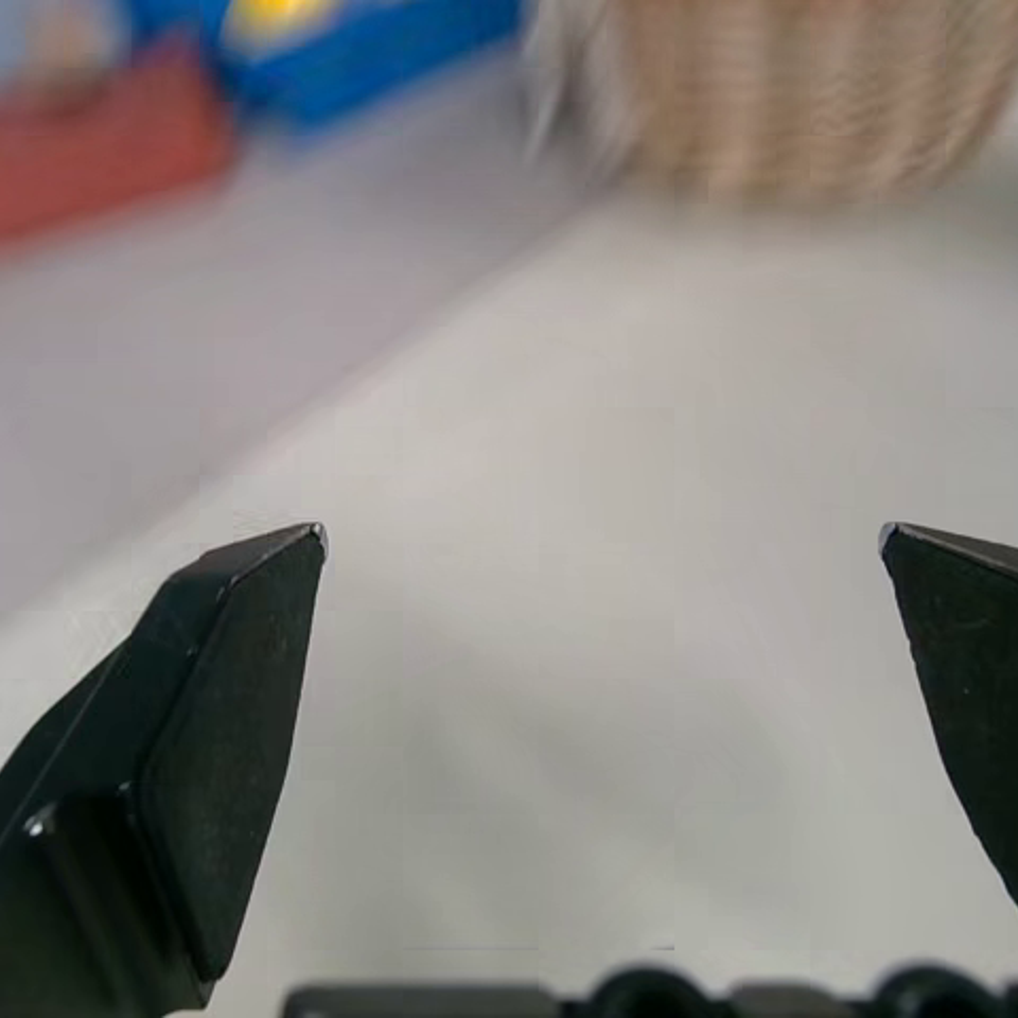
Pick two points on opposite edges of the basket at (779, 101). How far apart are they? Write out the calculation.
True span ≈ 15.7 cm
Endpoints: (633, 101), (1006, 101)
Span in pixels = 1006 - 633 = 373 px
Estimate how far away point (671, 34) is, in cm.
30.4
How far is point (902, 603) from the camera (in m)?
0.101
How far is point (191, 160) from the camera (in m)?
0.429
